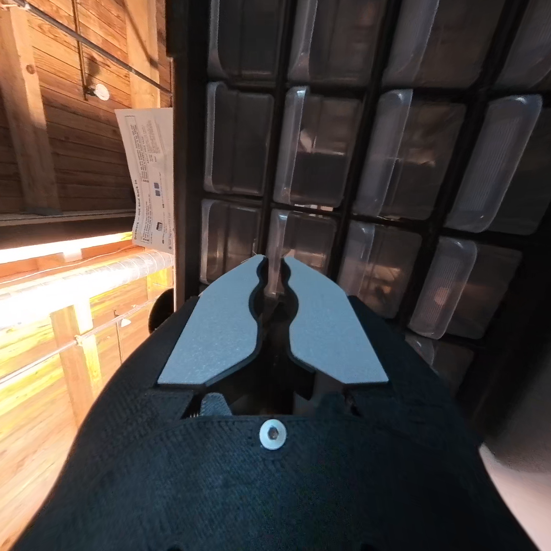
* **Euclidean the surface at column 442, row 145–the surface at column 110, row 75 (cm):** 363.4
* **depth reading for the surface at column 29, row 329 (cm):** 222.5
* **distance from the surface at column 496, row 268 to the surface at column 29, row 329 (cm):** 329.4
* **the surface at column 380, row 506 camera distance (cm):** 4.0
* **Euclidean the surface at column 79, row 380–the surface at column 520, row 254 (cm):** 357.1
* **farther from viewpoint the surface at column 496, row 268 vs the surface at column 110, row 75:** surface at column 110, row 75
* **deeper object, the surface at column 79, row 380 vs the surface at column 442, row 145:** surface at column 79, row 380
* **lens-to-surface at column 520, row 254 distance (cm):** 11.6
